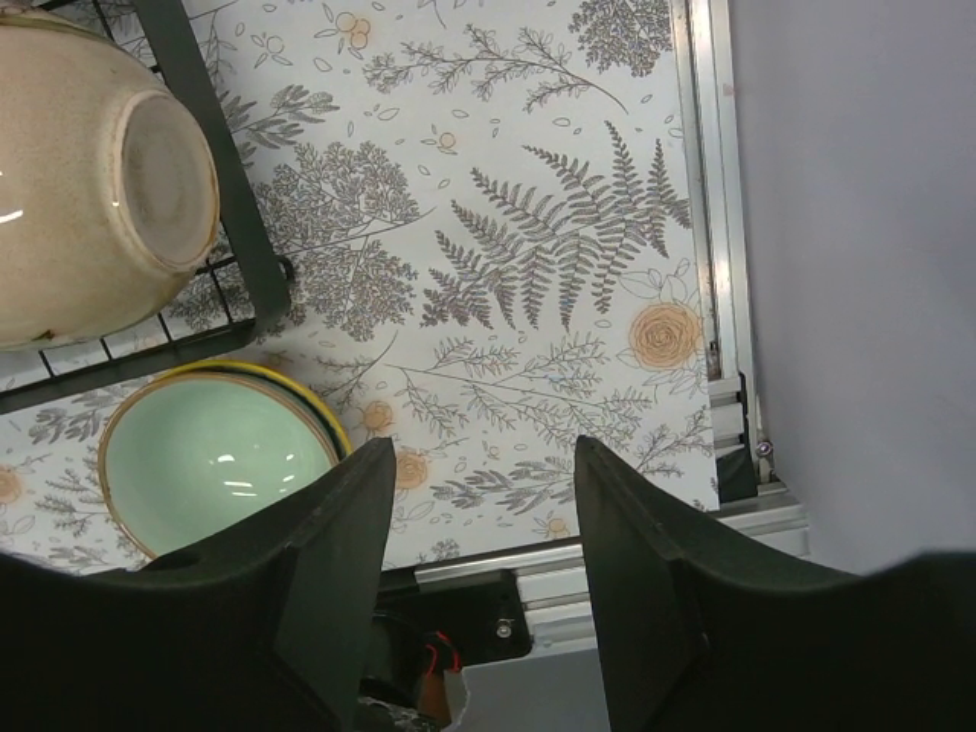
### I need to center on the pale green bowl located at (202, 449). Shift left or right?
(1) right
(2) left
2

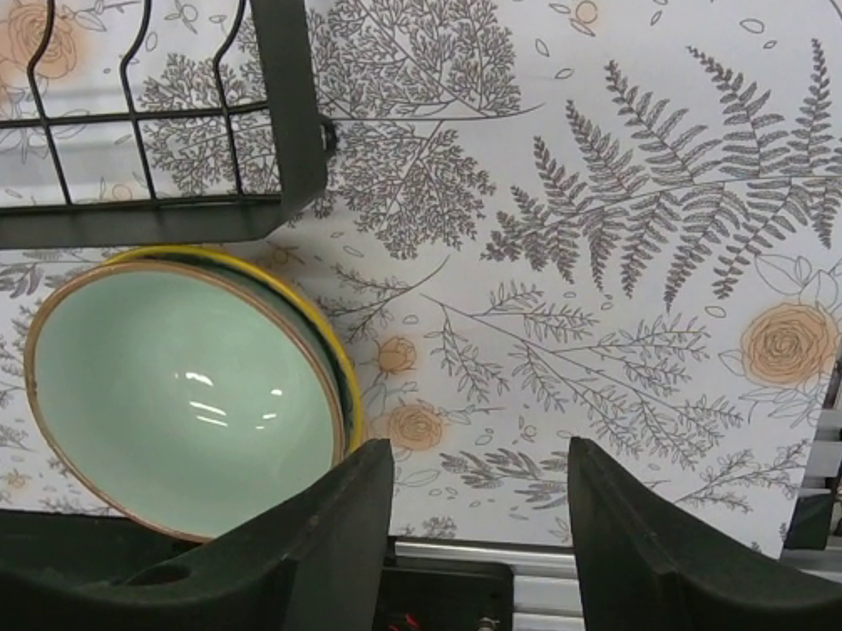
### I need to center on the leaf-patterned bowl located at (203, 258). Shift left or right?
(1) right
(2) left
2

